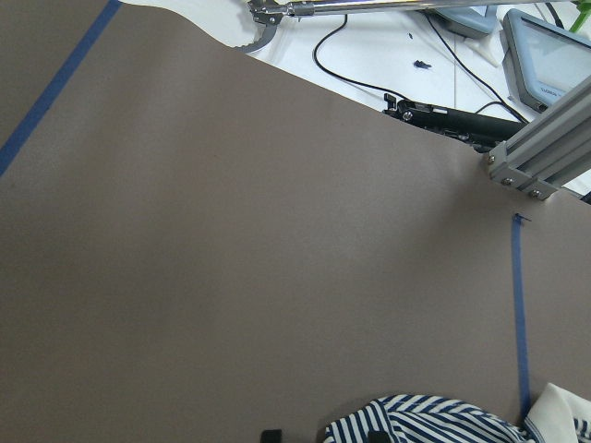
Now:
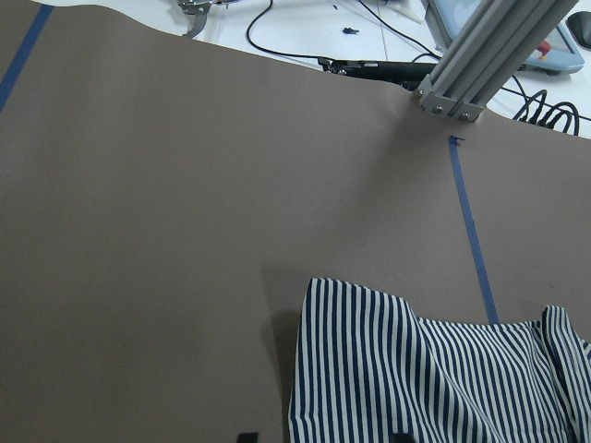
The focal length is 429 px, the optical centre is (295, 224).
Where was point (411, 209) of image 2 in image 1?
[459, 292]
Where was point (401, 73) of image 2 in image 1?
[470, 124]
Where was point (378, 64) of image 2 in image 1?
[447, 111]
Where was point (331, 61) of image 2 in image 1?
[397, 98]
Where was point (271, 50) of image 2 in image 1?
[336, 73]
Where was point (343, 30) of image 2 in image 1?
[415, 63]
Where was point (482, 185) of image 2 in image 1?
[540, 276]
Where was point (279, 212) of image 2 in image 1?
[316, 275]
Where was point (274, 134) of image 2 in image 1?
[327, 182]
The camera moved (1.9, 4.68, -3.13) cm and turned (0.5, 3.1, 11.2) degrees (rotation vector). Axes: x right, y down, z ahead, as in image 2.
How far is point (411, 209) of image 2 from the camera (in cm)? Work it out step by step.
In image 1: (459, 292)
Lens distortion: small
With the camera's turn undone = (459, 292) rotated by (-0.5, -3.1, -11.2) degrees = (443, 264)
Disparity in y = 264 - 209 = 55 px
Pixels from centre = 264 - 224 = 40 px
Depth = (focal length * move down - pixels from centre * move ahead) / disparity = (429 * 4.68 - 40 * (-3.13)) / 55 = (2007.72 - (-125.2)) / 55 = 2132.92 / 55 = 38.8 cm
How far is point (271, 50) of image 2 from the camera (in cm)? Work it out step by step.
In image 1: (336, 73)
Lens distortion: small
With the camera's turn undone = (336, 73) rotated by (-0.5, -3.1, -11.2) degrees = (283, 75)
Disparity in y = 75 - 50 = 25 px
Pixels from centre = 75 - 224 = -149 px
Depth = (focal length * move down - pixels from centre * move ahead) / disparity = (429 * 4.68 - (-149) * (-3.13)) / 25 = (2007.72 - 466.37) / 25 = 1541.35 / 25 = 61.7 cm
